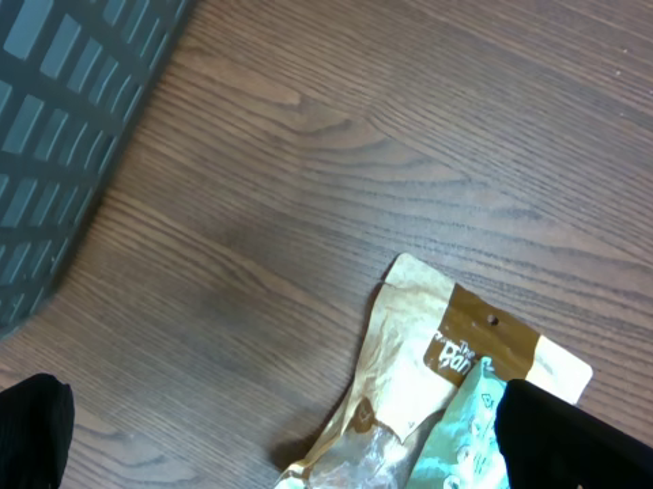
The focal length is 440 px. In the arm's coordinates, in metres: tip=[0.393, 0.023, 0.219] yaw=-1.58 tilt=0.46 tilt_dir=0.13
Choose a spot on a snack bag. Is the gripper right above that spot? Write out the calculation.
Snack bag: at (436, 328)
Where the gripper would land: (296, 293)
Offset right in the image ≈ 0.092 m
Offset up in the image ≈ -0.018 m
Image right, in the arm's axes = (cos(yaw), sin(yaw)) = (cos(-1.58), sin(-1.58)) = (-0.009, -1.000)
Image up, in the arm's axes = (-sin(yaw), cos(yaw)) = (1.000, -0.009)
Move = offset right × image right + offset up × image up = 0.092 × (-0.009, -1.000) + (-0.018) × (1.000, -0.009) = (-0.019, -0.092) m
Goal = tip + move = (0.393, 0.023) + (-0.019, -0.092) = (0.374, -0.069) m
Length of the move = √((-0.019)² + (-0.092)²) = 0.094 m
Lined up (within 0.02 m)? 0.094 ≥ 0.02, so no
